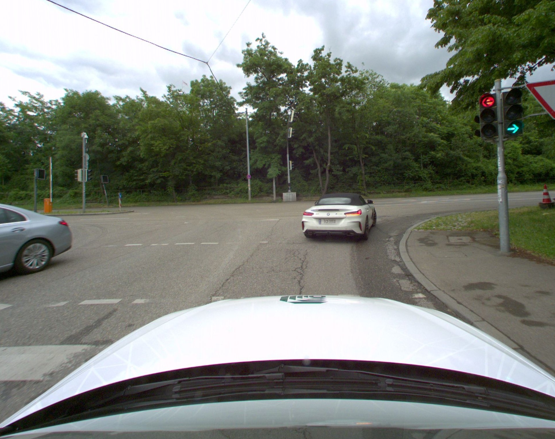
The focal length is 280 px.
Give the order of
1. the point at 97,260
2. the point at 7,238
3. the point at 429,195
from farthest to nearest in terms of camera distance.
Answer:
the point at 429,195, the point at 97,260, the point at 7,238

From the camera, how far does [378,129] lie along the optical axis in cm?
3595

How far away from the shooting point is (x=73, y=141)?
94.9ft

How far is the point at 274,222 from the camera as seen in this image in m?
12.5

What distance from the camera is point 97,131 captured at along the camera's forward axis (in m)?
29.0

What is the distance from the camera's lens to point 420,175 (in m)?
30.3

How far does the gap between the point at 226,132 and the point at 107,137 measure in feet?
39.3

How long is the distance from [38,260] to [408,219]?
38.7ft

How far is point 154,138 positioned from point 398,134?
28858 millimetres

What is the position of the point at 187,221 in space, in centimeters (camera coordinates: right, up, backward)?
(-448, -4, -1455)

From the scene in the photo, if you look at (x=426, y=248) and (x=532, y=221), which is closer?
(x=426, y=248)

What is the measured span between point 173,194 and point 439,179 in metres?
30.4

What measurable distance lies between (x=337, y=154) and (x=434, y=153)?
423 inches

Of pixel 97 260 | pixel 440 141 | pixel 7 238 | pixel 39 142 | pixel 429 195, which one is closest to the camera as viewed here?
pixel 7 238

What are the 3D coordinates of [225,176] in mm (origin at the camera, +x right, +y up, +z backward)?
(-6409, 5347, -35203)

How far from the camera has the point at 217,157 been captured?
35854 millimetres

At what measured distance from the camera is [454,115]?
315 inches

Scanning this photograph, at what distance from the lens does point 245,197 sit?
31649mm

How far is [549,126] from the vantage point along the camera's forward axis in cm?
733

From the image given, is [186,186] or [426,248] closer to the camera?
[426,248]

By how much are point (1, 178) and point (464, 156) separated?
176 feet

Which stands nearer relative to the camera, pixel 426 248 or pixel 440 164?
pixel 426 248

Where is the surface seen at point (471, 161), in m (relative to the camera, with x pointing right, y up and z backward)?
(20.73, 6.06, -27.93)
